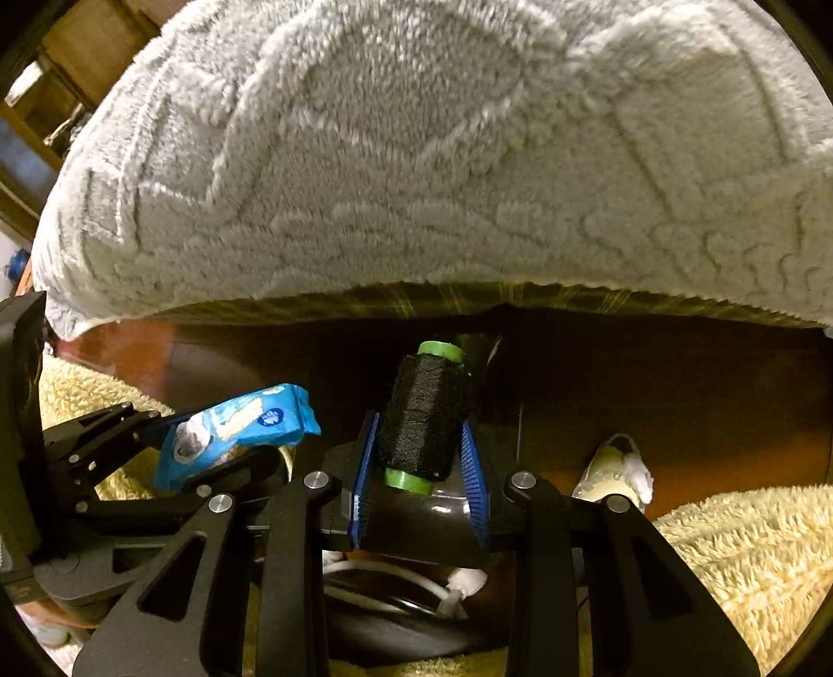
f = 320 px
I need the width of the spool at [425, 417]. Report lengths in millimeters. Roughly 27 millimeters
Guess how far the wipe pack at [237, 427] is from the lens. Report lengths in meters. Roughly 0.136 meters
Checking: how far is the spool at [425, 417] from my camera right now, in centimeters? Roughly 10.2 centimeters
